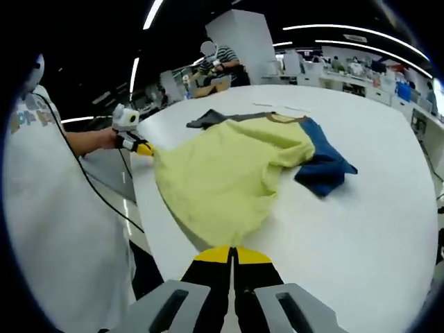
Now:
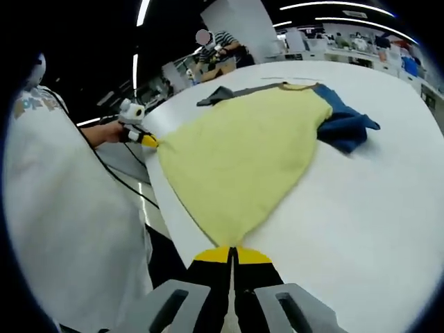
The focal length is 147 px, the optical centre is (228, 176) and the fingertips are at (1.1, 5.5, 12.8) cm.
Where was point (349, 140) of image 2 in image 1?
[326, 185]
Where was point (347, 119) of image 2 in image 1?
[326, 164]
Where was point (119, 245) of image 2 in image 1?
[107, 260]
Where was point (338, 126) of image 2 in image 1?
[317, 171]
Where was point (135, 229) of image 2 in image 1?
[121, 246]
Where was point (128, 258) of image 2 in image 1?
[114, 273]
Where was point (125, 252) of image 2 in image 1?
[112, 267]
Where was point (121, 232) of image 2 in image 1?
[108, 248]
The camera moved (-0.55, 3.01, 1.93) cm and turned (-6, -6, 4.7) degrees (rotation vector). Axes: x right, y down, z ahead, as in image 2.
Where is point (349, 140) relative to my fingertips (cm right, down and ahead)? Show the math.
In image 1: (326, 185)
Lens distortion: too large to triangulate
Estimated depth: about 13.8 cm
Right of the camera: about 15.7 cm
Down from the camera: about -4.7 cm
From the fingertips = (right, down, depth) - fingertips = (15.7, -4.7, 13.8) - (1.1, 5.5, 12.8) = (14.6, -10.2, 1.0) cm
Between the fingers? no
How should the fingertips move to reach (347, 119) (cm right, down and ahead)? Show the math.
In image 1: (326, 164)
Lens distortion: too large to triangulate
Estimated depth: about 13.6 cm
Right of the camera: about 15.7 cm
Down from the camera: about -7.6 cm
From the fingertips = (right, down, depth) - fingertips = (15.7, -7.6, 13.6) - (1.1, 5.5, 12.8) = (14.6, -13.1, 0.8) cm
Between the fingers? no
